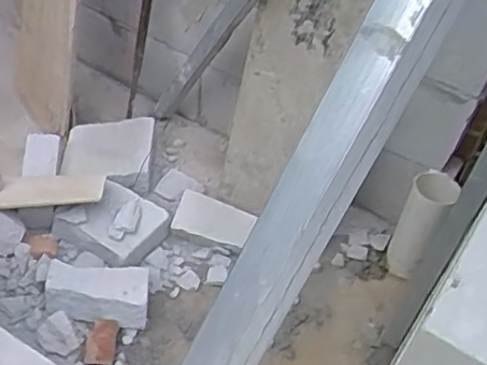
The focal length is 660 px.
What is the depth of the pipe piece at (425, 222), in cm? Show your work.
Opposite edges: (441, 171), (401, 277)
True span: about 21.5 cm
Span in pixels = sqrt((441 - 401)^2 + (277 - 171)^2) = 113 px
Distance = focal length * true span / span in pixels = 660 * 21.5 / 113 = 125.6 cm
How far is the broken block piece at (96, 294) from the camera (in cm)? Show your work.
Opposite edges: (45, 289), (147, 299)
True span: about 19.6 cm
Span in pixels = sqrt((147 - 45)^2 + (299 - 289)^2) = 102 px
Distance = focal length * true span / span in pixels = 660 * 19.6 / 102 = 126.8 cm
